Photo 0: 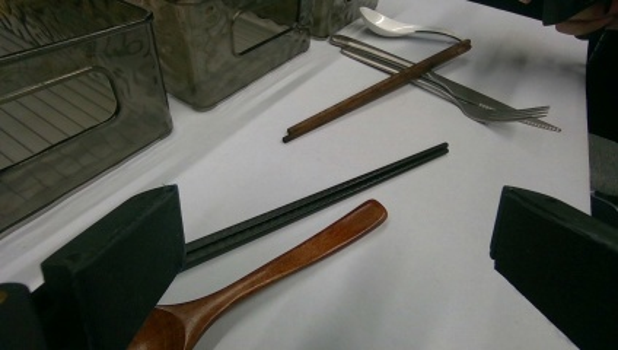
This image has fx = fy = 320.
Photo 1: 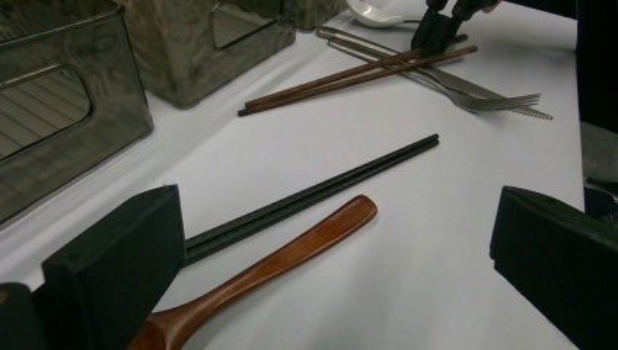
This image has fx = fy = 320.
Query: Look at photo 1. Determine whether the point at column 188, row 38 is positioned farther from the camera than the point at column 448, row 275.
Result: Yes.
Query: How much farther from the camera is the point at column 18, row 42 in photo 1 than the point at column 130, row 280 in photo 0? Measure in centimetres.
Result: 6.1
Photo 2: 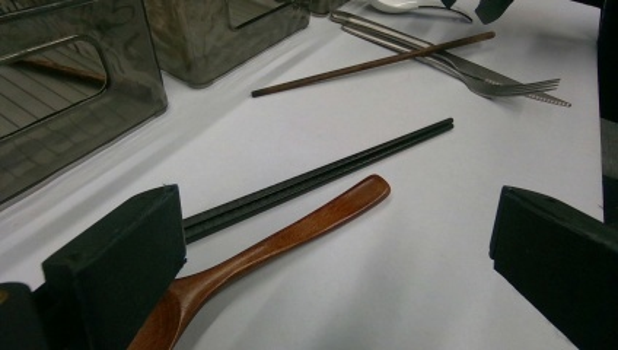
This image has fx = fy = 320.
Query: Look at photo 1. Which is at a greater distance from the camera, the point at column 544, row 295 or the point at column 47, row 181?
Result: point at column 47, row 181
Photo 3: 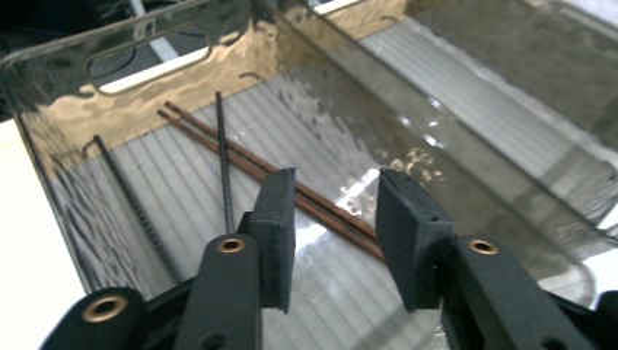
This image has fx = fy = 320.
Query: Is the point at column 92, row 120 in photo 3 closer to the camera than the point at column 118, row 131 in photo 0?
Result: No.
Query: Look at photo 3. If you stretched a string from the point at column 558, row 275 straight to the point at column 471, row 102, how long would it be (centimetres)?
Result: 18.5
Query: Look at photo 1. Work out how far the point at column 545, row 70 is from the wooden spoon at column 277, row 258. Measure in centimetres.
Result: 35.7
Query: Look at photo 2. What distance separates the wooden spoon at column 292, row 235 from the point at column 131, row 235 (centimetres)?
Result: 9.6
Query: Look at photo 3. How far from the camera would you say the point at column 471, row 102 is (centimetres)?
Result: 27.9
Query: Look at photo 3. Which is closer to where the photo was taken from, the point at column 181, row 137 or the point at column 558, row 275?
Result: point at column 558, row 275
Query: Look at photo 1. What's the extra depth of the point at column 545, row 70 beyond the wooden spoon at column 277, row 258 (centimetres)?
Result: 18.1
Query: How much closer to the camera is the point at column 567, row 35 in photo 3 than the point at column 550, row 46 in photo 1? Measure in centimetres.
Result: 14.3
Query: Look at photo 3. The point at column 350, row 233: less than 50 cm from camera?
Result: Yes.
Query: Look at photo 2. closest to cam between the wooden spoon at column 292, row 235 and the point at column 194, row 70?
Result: wooden spoon at column 292, row 235
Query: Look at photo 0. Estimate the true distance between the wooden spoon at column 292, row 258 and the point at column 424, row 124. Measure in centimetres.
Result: 16.6
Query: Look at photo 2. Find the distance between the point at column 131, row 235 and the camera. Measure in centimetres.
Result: 6.3
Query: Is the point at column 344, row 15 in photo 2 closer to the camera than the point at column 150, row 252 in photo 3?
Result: No.
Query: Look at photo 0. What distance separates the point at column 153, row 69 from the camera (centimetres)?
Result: 18.0
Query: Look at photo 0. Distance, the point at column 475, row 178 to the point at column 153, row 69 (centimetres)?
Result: 22.1
